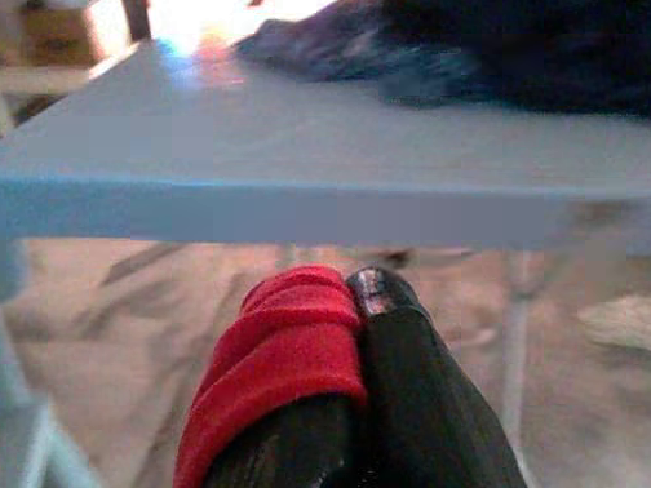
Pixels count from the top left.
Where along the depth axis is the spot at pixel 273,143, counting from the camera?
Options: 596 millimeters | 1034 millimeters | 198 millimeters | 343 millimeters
343 millimeters
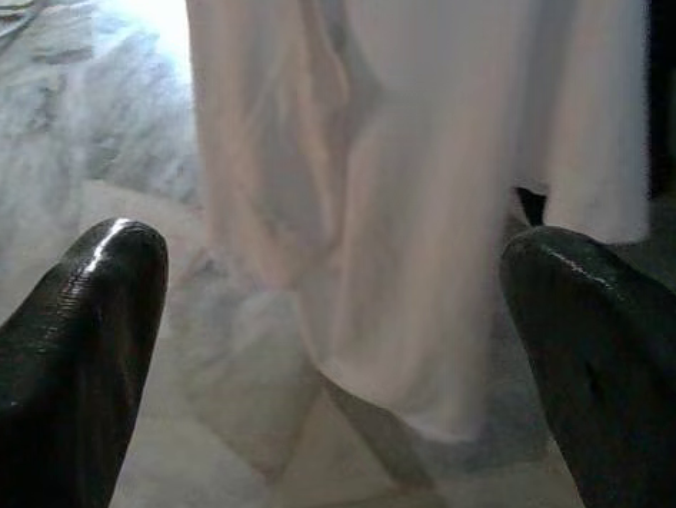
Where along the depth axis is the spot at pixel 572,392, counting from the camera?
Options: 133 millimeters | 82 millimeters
82 millimeters
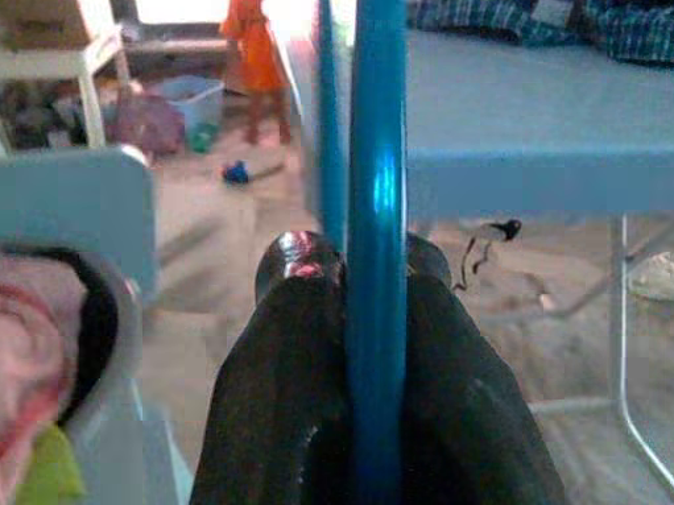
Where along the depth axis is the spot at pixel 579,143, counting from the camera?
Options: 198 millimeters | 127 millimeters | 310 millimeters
310 millimeters
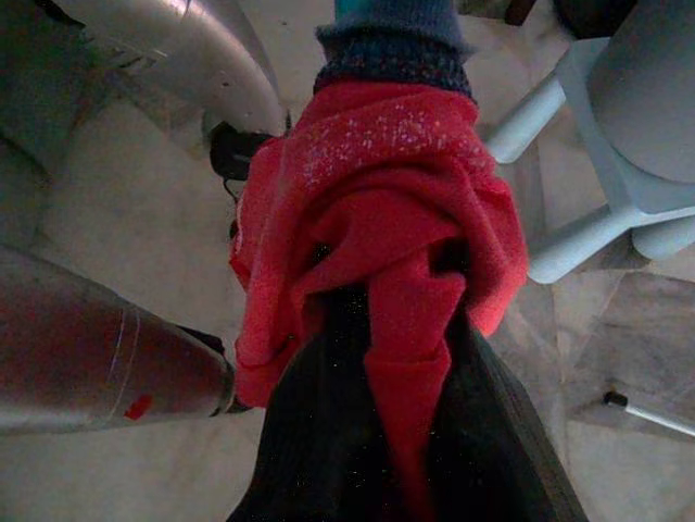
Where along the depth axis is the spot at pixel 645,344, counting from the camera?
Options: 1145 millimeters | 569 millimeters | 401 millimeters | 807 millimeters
807 millimeters
